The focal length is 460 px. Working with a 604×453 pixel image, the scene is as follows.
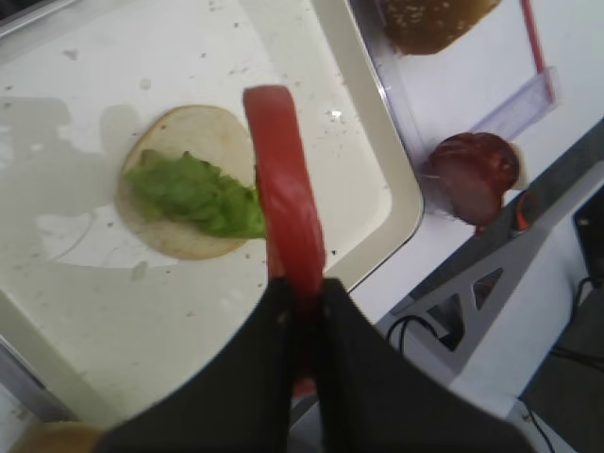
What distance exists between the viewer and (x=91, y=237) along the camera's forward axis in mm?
254

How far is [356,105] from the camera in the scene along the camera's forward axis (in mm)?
319

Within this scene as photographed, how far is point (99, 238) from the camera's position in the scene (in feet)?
0.84

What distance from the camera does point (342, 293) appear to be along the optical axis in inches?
4.17

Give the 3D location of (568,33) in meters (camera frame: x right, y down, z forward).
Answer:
(0.238, -0.153, 0.418)

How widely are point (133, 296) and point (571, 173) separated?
42.8cm

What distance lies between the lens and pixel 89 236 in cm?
25.4

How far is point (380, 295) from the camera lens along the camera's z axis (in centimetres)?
36.9

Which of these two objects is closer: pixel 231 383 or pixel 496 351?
pixel 231 383

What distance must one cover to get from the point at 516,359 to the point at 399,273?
0.25 metres

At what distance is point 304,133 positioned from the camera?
306 mm

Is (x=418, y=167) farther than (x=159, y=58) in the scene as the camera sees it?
Yes

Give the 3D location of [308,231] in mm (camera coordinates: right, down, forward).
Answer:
(1, 6, 105)

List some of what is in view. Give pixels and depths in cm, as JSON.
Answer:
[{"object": "cream tray", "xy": [105, 312], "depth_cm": 26.5}, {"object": "red tomato slice", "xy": [285, 202], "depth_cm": 10.4}]

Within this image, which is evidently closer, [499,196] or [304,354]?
[304,354]

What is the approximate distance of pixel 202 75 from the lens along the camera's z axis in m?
0.27

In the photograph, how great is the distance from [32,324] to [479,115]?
13.72 inches

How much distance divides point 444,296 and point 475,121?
0.22 m
